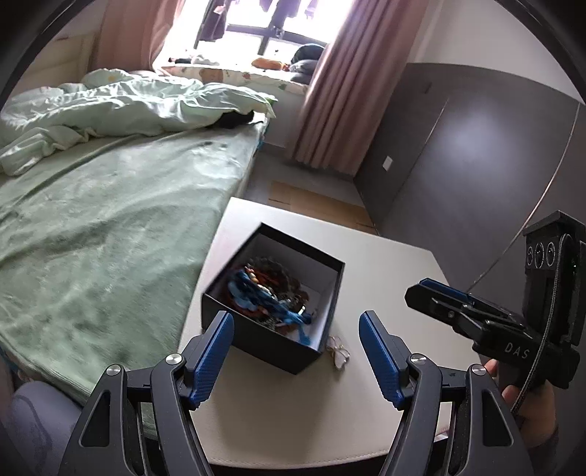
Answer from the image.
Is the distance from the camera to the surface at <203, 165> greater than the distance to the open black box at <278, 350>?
yes
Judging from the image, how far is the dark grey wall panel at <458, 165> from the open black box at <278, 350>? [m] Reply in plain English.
The Euclidean distance from the dark grey wall panel at <458, 165> to the open black box at <278, 350> measures 1.01 m.
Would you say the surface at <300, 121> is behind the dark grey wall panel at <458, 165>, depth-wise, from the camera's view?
yes
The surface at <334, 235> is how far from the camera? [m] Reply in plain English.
Seen from the camera, the surface at <334, 235> lies at a depth of 0.37 m.
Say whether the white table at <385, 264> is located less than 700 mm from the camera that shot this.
yes
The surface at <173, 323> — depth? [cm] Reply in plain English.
The surface at <173, 323> appears at a camera distance of 19 cm.
